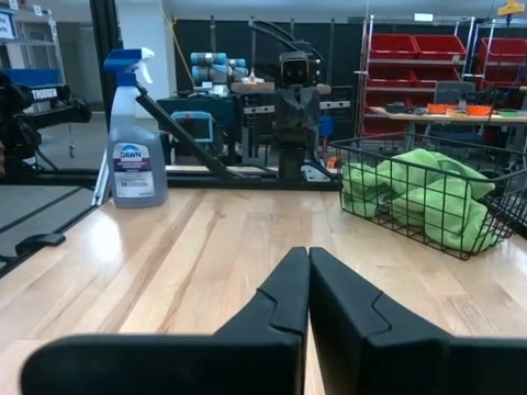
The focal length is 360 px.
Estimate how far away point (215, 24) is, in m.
3.597
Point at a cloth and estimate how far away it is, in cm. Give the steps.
Location: (429, 199)
Endpoints: (347, 165), (486, 216)
Size in the image = √((486 − 347)² + (216 − 165)²) = 148 px
Actual size ≈ 22.2 cm
Depth = focal length × actual size / size in the image = 360 × 22.2 / 148 = 54.0 cm
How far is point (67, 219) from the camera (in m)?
0.607
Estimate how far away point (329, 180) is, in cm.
74.6
